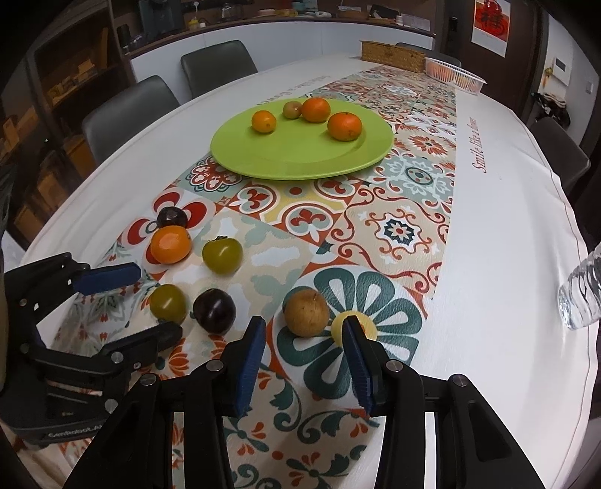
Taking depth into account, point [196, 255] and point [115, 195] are 21 cm apart.
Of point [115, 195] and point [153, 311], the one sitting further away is point [115, 195].
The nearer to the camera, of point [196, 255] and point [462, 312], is point [462, 312].
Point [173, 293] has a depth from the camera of 14 cm.
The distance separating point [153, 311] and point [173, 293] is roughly 2 cm.
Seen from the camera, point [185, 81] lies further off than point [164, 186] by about 48 cm.
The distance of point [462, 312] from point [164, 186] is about 32 cm.
